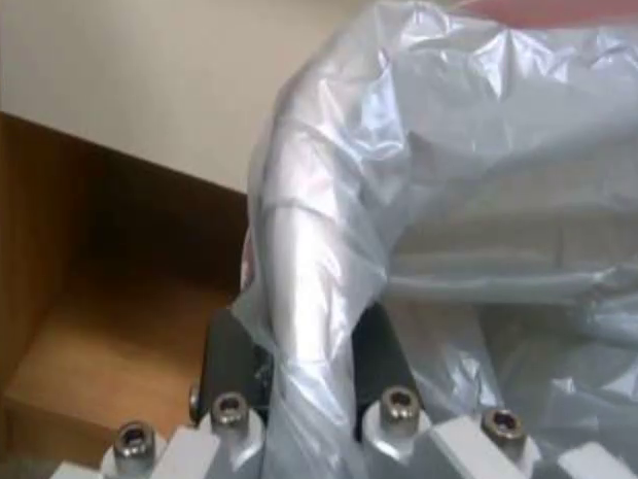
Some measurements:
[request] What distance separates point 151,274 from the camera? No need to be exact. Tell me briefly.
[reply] 60 cm or so.
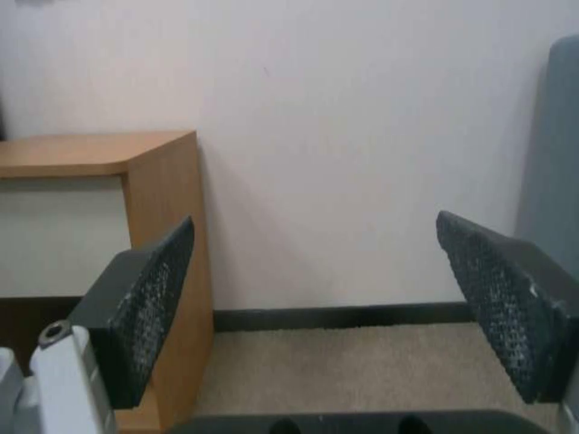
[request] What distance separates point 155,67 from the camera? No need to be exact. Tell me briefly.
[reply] 70 cm or so.
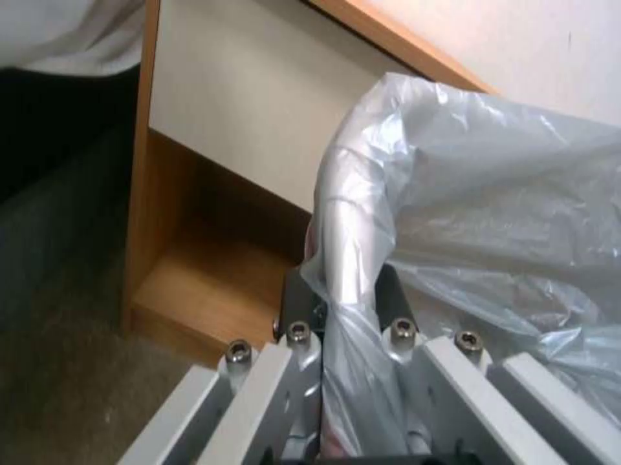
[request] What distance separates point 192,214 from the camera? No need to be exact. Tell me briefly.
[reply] 62 cm or so.
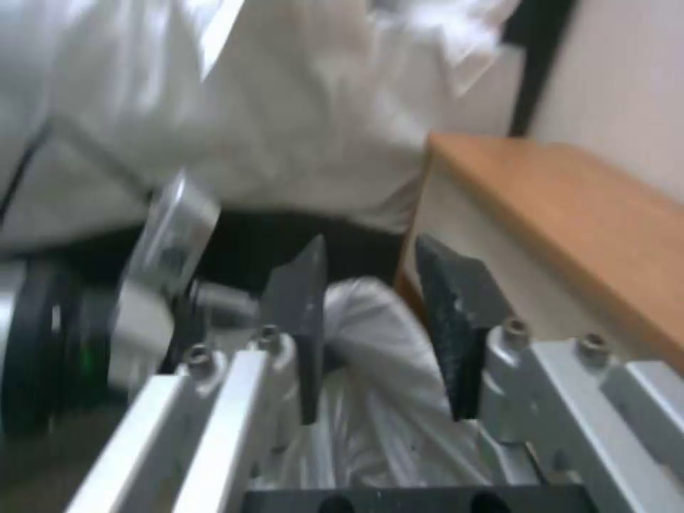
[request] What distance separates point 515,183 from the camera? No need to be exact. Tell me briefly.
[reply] 41 cm or so.
